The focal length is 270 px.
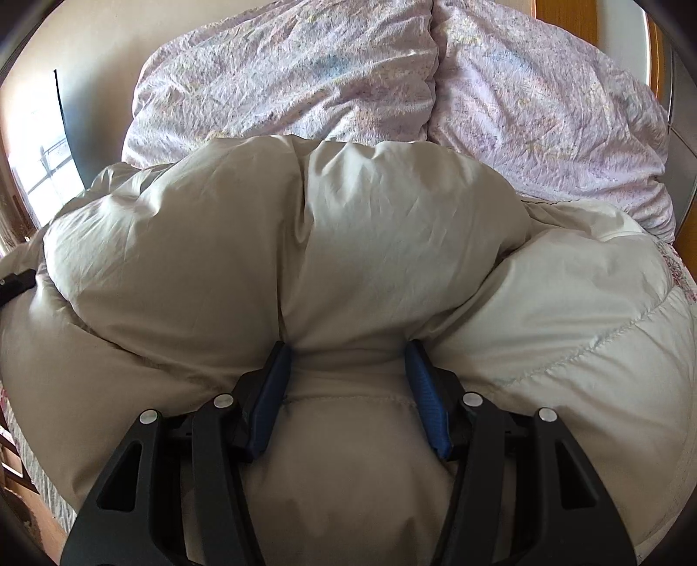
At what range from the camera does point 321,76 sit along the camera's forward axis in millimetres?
285

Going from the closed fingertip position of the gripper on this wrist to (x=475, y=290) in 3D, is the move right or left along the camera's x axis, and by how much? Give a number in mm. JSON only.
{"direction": "right", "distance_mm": 54}

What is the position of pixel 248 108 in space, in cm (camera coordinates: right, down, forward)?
(-14.8, -26.3, 32.1)

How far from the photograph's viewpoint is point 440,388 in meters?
0.083

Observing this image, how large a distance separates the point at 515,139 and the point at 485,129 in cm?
4.3

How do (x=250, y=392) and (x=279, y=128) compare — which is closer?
(x=250, y=392)

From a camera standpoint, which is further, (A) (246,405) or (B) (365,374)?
(B) (365,374)

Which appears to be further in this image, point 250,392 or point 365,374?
point 365,374

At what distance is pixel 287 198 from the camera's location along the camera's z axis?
0.364ft

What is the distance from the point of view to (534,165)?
0.901 feet

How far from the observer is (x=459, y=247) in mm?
103

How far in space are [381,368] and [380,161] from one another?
90mm

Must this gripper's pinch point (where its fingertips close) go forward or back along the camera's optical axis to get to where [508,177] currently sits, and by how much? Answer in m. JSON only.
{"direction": "forward", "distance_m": 0.171}

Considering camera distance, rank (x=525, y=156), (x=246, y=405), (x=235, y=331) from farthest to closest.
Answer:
(x=525, y=156) → (x=235, y=331) → (x=246, y=405)

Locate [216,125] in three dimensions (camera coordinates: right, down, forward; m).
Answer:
(-0.205, -0.246, 0.330)

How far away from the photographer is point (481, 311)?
0.103 m

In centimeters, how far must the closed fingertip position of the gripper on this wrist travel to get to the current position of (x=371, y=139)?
27.3

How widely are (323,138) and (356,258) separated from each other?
283 mm

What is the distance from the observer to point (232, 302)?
0.099m

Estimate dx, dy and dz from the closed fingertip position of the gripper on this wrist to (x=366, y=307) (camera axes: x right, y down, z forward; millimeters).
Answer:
(6, -27, -26)

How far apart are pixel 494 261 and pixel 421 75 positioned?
322 mm

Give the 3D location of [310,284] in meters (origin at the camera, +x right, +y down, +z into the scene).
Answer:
(-0.014, 0.000, 0.103)

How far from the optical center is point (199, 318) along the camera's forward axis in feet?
0.306

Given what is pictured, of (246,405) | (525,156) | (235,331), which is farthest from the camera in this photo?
(525,156)

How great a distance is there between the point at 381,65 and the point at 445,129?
4.83 inches

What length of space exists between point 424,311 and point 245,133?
364 millimetres

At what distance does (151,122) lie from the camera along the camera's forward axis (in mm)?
338
